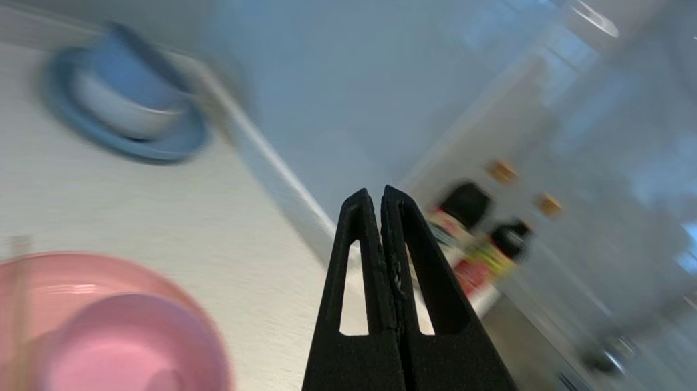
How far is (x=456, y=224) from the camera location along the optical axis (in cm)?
55.9

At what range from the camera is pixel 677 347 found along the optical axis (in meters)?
0.81

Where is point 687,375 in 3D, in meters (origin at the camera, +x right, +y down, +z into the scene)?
(0.647, 0.343, 0.803)

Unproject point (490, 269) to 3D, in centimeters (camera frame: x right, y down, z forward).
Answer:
(19.6, 10.3, 59.6)

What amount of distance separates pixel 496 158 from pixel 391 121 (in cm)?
18.4

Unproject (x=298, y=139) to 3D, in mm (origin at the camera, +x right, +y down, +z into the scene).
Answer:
(-68, -75, 595)

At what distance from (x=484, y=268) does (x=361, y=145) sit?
24.3cm

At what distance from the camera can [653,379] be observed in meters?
0.82

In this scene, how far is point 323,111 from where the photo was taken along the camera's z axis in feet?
1.88

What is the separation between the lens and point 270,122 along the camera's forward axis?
61.7 cm

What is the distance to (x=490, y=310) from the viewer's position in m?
0.89

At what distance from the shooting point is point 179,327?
0.32 metres

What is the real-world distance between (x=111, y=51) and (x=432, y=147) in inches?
14.09

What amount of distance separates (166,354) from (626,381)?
0.91 meters

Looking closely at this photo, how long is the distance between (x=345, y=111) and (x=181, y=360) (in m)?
0.35

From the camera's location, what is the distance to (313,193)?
23.11 inches

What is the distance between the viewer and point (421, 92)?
0.51 m
